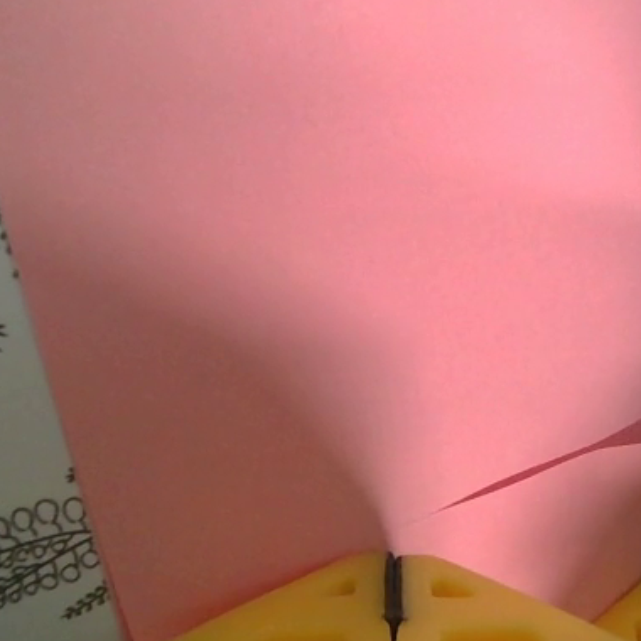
Pointing the fingers straight at the pink paper seen at 326,186 calls for a shift of 0.3 inches to the left and 2.1 inches up.
The along-axis distance from the fingertips to the pink paper seen at 326,186 works out to 0.5 inches.
